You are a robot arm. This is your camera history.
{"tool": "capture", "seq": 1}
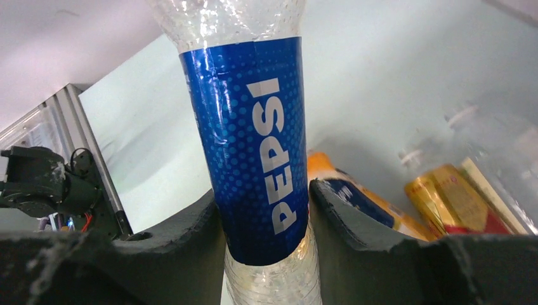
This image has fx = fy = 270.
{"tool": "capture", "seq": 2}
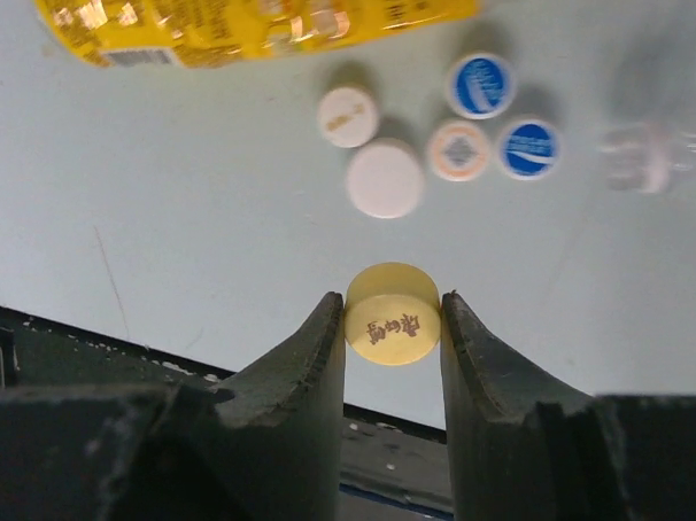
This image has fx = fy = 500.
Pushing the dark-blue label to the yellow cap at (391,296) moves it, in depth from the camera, closer
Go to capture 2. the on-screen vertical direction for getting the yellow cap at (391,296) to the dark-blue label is up
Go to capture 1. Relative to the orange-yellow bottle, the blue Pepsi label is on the left in the image.
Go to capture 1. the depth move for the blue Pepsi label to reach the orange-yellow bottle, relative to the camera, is farther
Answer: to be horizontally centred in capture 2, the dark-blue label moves left.
